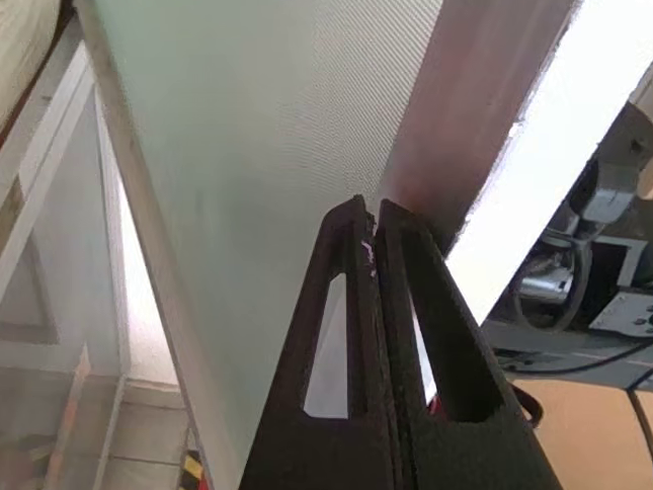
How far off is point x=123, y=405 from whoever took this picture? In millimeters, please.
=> 1189 mm.
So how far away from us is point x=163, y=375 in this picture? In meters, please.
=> 1.207 m.
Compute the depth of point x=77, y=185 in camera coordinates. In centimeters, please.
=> 72.6 cm.
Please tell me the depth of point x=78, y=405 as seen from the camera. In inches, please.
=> 33.3 in.
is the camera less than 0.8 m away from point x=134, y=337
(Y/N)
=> N.
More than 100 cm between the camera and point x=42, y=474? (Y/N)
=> N.
